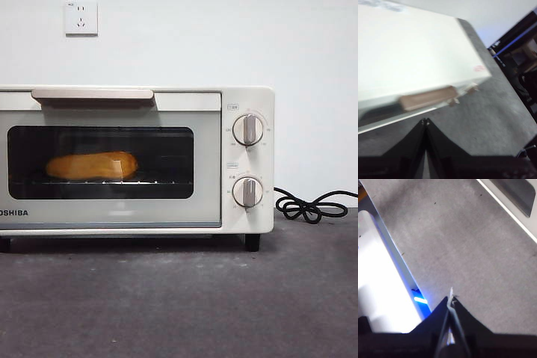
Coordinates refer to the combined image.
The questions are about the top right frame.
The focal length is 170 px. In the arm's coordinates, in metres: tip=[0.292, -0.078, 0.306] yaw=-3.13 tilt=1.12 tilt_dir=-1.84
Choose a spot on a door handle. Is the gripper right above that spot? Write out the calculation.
Door handle: pixel (427, 98)
Spot straight below the gripper: (384, 163)
Gap right in the picture ≈ 0.058 m
Gap up in the picture ≈ 0.111 m
Picture right, in the arm's axes = (cos(yaw), sin(yaw)) = (cos(-3.13), sin(-3.13)) = (-1.000, -0.012)
Picture up, in the arm's axes = (-sin(yaw), cos(yaw)) = (0.012, -1.000)
Move = gap right × picture right + gap up × picture up = 0.058 × (-1.000, -0.012) + 0.111 × (0.012, -1.000) = (-0.057, -0.112) m
New position = tip + move = (0.292, -0.078) + (-0.057, -0.112) = (0.235, -0.190) m
Distance to move = √((-0.057)² + (-0.112)²) = 0.126 m
Lined up (within 0.02 m)? 0.126 ≥ 0.02, so no
